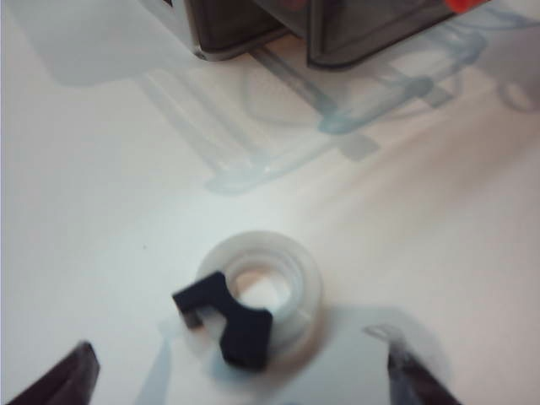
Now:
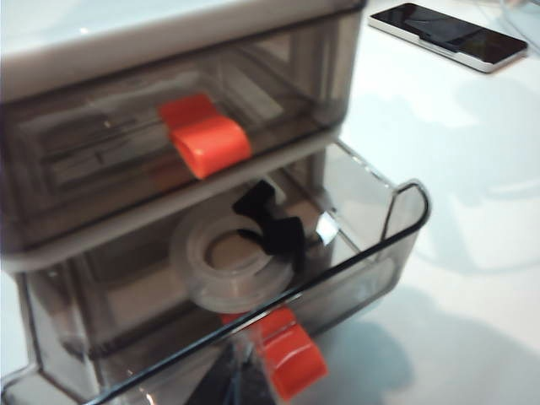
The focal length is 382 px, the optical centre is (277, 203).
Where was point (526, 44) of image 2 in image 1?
out of view
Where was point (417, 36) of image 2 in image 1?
out of view
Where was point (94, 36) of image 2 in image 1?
out of view
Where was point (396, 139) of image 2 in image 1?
out of view
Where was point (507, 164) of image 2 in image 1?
out of view
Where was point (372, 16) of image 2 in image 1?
out of view
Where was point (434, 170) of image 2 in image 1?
out of view
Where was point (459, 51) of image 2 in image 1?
out of view
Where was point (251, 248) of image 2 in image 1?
out of view
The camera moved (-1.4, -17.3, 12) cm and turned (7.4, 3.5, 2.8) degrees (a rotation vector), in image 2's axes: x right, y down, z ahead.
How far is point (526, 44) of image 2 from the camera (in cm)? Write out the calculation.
Same point in image 1: out of view, so can't triangulate
Depth by eye ≈ 40.3 cm
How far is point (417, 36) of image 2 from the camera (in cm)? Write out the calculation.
Same point in image 1: out of view, so can't triangulate
Depth by eye ≈ 42.2 cm
